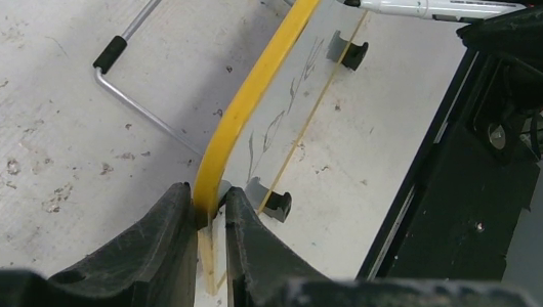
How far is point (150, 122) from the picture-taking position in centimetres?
30.0

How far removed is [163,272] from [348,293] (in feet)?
0.181

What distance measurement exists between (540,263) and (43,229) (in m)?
0.514

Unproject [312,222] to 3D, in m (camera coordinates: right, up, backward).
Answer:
(0.032, -0.056, -0.364)

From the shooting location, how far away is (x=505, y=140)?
51.6 centimetres

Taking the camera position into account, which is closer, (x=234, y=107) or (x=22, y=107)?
(x=234, y=107)

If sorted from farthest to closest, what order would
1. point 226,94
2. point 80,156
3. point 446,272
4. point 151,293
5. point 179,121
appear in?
point 446,272 → point 226,94 → point 179,121 → point 80,156 → point 151,293

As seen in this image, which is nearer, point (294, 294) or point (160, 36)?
point (294, 294)

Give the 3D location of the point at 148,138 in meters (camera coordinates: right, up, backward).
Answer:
(-0.085, 0.010, -0.297)

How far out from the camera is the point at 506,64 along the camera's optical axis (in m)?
0.526

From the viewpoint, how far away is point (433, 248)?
434 millimetres

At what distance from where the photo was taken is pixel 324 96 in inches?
15.37

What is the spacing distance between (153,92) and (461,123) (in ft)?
1.088

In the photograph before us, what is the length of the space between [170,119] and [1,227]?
12.7cm

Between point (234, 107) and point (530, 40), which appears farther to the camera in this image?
point (530, 40)

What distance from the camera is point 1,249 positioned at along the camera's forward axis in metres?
0.240

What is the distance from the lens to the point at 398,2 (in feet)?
0.658

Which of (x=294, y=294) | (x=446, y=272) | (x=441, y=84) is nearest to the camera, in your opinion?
(x=294, y=294)

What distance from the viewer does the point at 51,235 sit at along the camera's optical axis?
0.256m

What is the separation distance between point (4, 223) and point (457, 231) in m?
0.399

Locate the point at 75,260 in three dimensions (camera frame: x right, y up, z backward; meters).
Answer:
(-0.120, -0.066, -0.262)

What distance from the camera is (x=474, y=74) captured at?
1.669ft

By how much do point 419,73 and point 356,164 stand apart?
0.441ft
